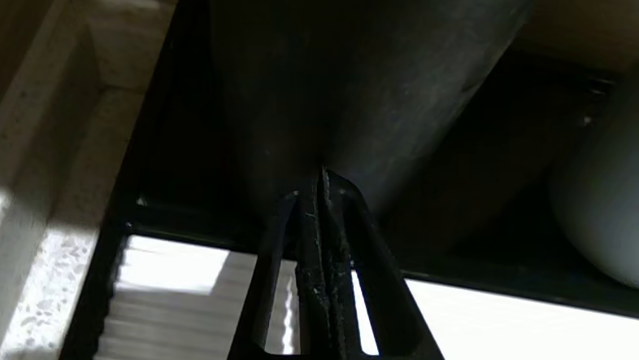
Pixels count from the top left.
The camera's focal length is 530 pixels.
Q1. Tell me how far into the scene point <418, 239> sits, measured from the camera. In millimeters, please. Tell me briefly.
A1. Approximately 173 millimetres.

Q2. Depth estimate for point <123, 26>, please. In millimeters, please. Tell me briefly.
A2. 221 millimetres or so.

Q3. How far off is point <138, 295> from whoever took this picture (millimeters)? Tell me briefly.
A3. Roughly 143 millimetres.

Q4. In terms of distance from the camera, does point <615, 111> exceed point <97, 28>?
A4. No

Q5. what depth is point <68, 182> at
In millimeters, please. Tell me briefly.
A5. Maybe 213 millimetres.

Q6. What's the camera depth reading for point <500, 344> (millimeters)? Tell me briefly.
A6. Maybe 155 millimetres.

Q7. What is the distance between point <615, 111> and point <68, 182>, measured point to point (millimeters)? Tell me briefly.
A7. Looks like 199 millimetres.

